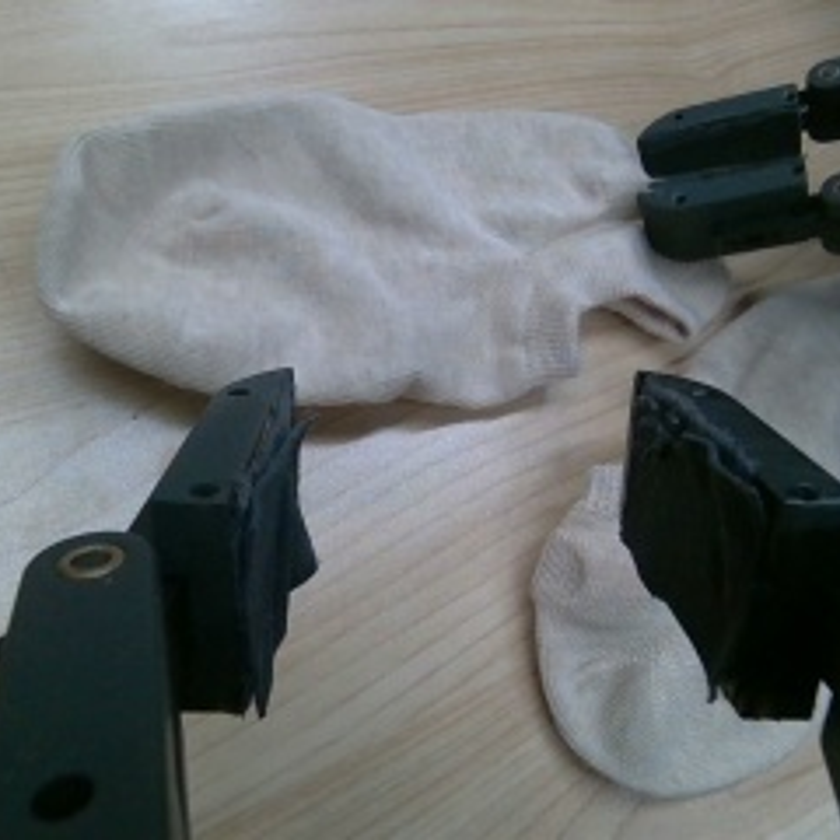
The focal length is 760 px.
Can you estimate how long the cloth at pixel (341,239) is? Measure in mm. Answer: 150 mm
